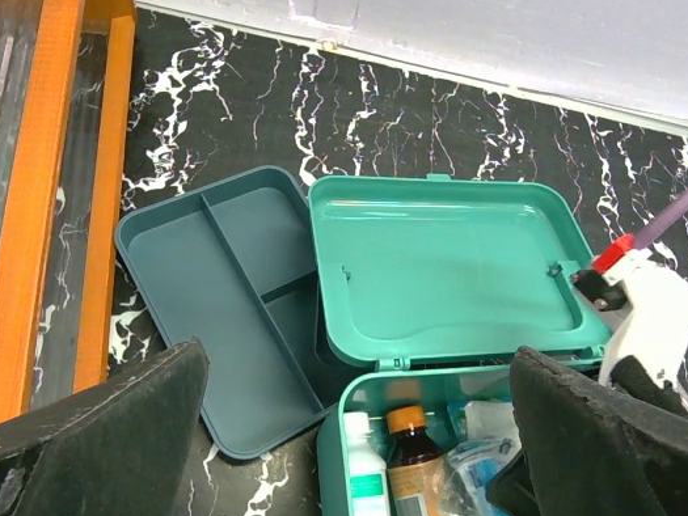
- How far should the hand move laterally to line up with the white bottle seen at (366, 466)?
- right: 5mm
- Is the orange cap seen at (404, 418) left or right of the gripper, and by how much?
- right: 33mm
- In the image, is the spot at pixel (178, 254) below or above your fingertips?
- above
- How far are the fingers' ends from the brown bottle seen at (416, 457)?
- 241mm
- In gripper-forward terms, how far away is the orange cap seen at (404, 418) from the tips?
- 95mm
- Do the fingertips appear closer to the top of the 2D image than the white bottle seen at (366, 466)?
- yes
